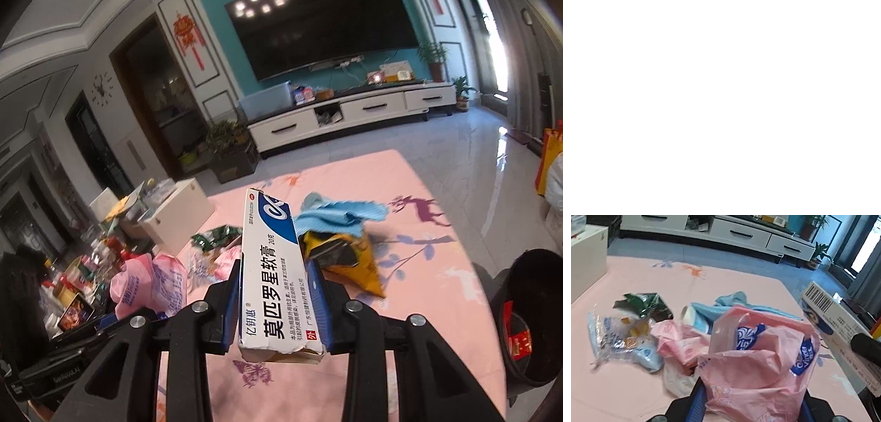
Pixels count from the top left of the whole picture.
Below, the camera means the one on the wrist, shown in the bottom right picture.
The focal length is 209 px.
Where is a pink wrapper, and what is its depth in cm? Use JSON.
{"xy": [757, 373], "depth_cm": 9.8}
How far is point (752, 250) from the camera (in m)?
2.046
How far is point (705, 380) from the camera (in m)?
0.100
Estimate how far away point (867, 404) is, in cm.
39.8
